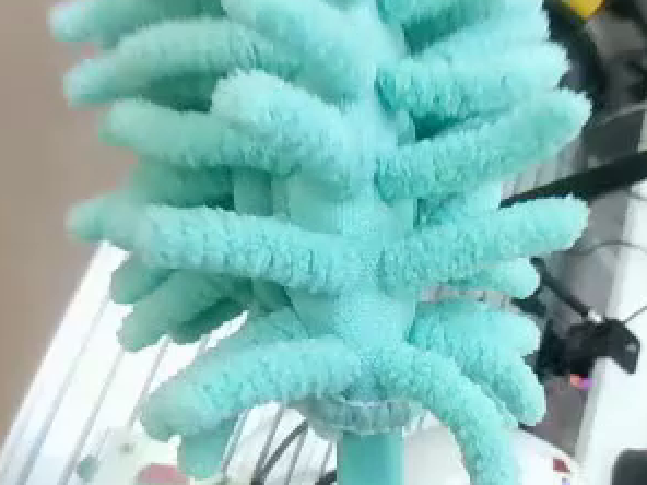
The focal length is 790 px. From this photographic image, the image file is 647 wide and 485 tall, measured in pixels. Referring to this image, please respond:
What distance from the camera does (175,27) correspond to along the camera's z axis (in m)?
0.102

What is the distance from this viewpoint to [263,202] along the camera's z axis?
0.343 feet

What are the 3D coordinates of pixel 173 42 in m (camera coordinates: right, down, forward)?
(-0.020, -0.027, 0.101)

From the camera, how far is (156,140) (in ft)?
0.345

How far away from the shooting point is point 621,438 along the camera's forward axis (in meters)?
0.788

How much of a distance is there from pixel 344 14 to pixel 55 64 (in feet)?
1.706

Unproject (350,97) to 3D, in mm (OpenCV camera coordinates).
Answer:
(3, -18, 97)

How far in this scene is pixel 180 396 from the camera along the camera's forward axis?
103mm

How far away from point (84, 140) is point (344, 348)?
48.9 centimetres

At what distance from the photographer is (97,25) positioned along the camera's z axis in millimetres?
112

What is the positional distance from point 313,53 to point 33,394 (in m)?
0.427

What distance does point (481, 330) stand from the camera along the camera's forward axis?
0.112 metres

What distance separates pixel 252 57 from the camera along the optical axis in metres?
0.096

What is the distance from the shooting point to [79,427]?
47.3cm

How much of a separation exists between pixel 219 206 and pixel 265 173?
0.034ft

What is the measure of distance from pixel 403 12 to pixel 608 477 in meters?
0.754

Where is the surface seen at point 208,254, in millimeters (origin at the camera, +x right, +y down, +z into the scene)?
(-14, 1, 97)
